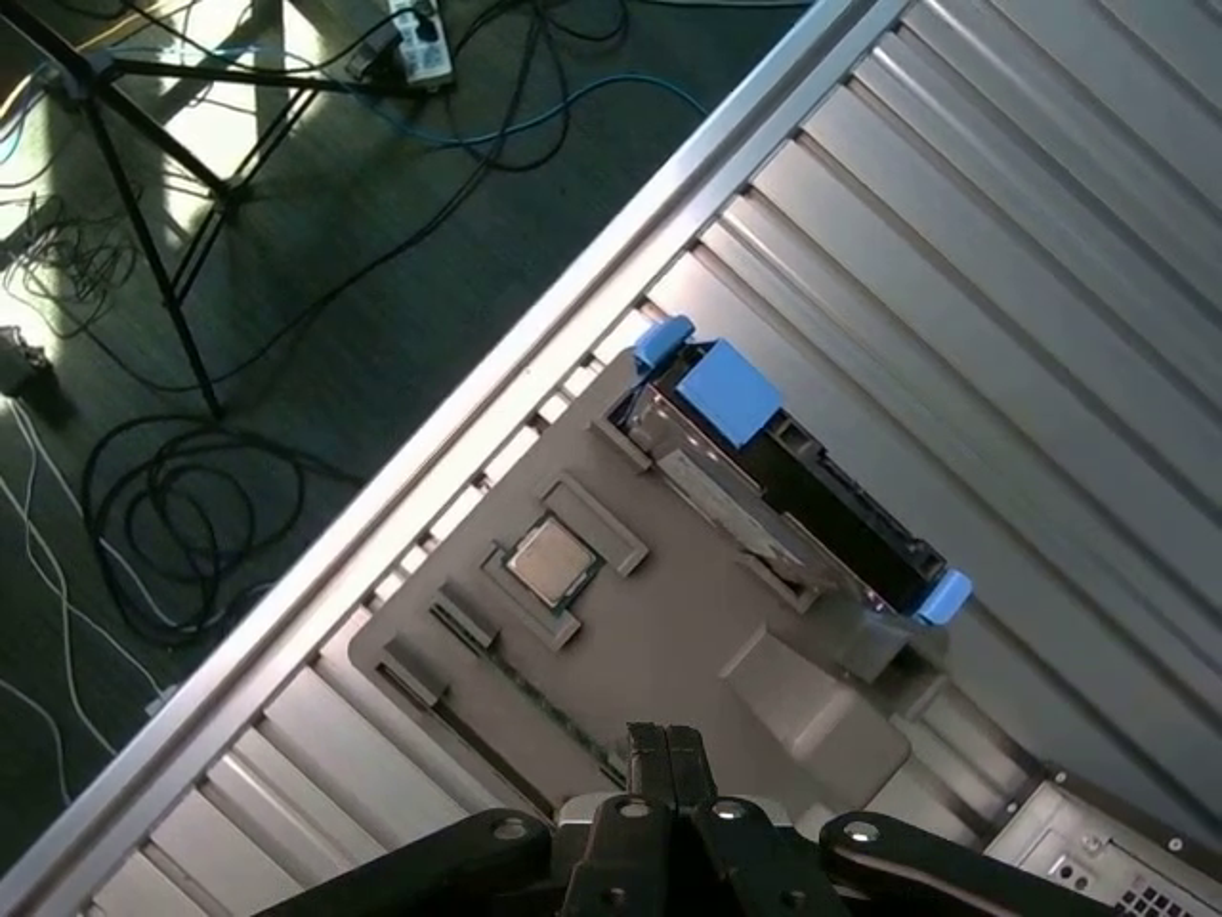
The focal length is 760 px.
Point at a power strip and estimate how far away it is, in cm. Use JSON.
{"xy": [422, 29], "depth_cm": 120.5}
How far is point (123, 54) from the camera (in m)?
1.21
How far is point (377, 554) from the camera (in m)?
0.37
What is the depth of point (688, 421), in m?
0.22
